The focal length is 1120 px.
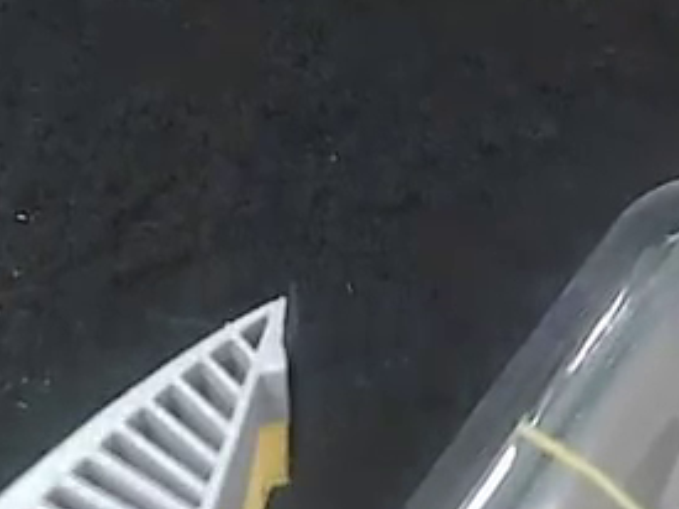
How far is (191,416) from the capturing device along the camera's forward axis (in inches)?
4.49

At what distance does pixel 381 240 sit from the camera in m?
0.194

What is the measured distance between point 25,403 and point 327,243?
5.4 centimetres

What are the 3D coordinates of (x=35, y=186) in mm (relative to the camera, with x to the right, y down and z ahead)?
(-51, -12, 193)

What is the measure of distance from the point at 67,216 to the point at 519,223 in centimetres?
7.7

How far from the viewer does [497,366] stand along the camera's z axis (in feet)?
0.606

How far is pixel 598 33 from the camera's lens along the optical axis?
219 mm

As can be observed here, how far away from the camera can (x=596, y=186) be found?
0.202 meters

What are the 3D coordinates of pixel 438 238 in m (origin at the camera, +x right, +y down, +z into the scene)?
(0.017, -0.003, 0.195)

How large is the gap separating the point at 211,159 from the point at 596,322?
7.3cm

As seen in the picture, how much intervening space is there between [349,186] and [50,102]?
5.4cm

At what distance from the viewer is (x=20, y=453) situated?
0.567 feet

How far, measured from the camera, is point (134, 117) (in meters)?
0.201

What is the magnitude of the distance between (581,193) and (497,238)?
1.9 cm

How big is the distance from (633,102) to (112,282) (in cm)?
10.3

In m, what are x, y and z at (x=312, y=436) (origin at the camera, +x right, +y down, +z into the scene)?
(-0.004, 0.028, 0.177)

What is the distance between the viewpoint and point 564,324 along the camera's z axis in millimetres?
175

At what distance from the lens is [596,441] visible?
0.161 metres
